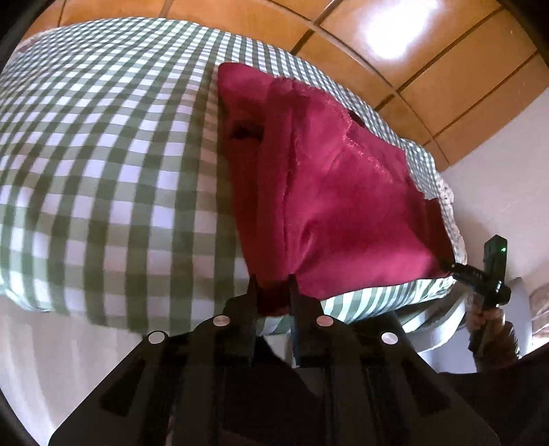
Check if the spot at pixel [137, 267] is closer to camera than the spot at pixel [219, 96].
Yes.

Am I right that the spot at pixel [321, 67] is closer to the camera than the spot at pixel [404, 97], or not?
Yes.

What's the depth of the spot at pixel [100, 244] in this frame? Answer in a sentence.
Its depth is about 9.3 cm.

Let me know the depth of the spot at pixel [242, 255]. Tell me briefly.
Around 14.1 cm.

